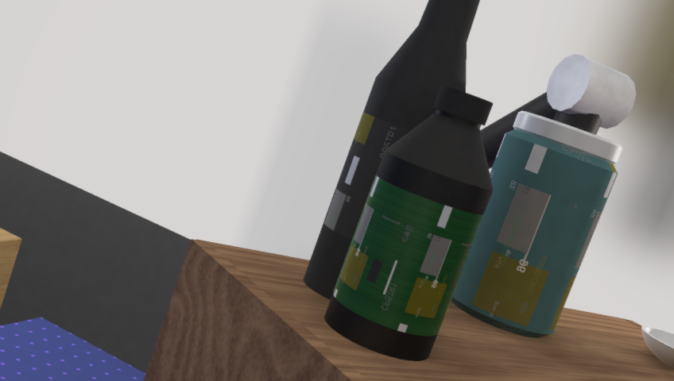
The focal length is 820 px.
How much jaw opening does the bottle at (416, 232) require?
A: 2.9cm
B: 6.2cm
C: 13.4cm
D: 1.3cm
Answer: B: 6.2cm
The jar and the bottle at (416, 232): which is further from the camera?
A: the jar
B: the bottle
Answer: A: the jar
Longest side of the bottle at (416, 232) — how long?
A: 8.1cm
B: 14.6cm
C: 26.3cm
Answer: B: 14.6cm
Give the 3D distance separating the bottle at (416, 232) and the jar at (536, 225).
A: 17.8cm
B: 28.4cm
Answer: A: 17.8cm
